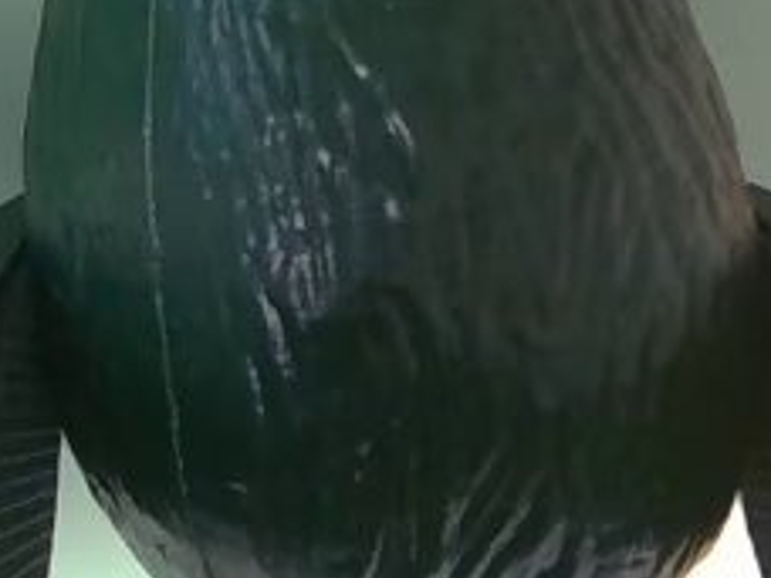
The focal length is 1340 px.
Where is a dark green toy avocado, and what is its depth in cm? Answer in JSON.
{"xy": [387, 197], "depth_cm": 9.3}
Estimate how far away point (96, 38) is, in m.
0.101
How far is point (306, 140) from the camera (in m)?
0.094
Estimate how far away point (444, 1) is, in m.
0.093
